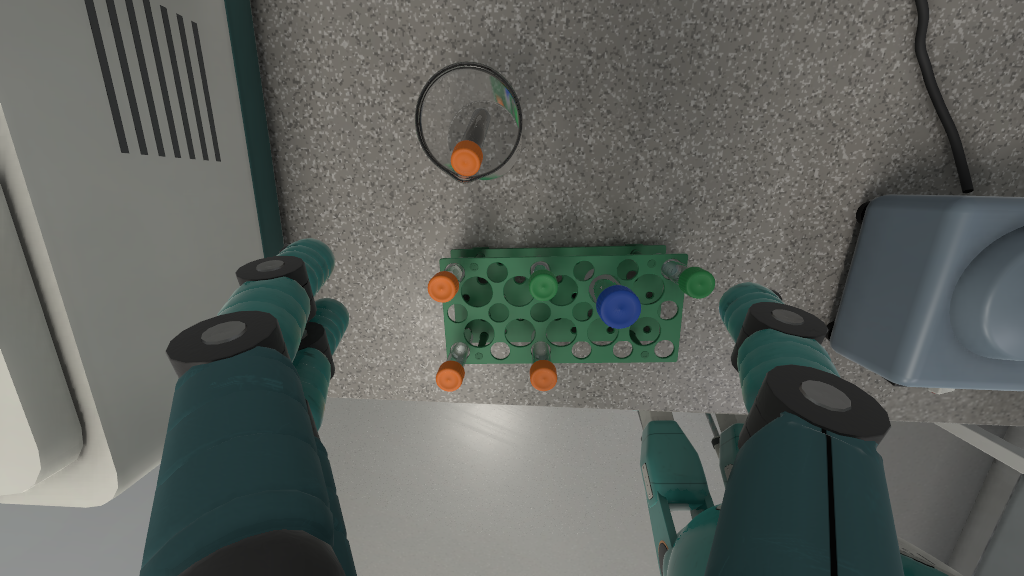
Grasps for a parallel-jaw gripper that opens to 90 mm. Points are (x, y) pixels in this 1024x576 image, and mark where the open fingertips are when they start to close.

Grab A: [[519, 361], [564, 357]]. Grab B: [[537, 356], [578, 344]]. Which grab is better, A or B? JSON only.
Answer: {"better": "A", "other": "finger_hits_object"}

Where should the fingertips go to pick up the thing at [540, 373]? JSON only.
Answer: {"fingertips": [[517, 361], [567, 357]]}

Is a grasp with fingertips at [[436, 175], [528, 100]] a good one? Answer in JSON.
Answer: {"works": true}

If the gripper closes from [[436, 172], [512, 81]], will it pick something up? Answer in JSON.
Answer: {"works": true}

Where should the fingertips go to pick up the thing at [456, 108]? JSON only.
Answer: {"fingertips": [[430, 171], [520, 83]]}

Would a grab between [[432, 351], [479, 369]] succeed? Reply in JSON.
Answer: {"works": true}

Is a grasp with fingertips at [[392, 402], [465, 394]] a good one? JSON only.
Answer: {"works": false, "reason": "misses"}

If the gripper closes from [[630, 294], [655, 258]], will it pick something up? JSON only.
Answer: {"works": false, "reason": "slips"}

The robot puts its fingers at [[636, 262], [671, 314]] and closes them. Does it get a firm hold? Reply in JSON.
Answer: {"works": false, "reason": "slips"}

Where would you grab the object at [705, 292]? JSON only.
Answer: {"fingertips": [[665, 297], [697, 250]]}

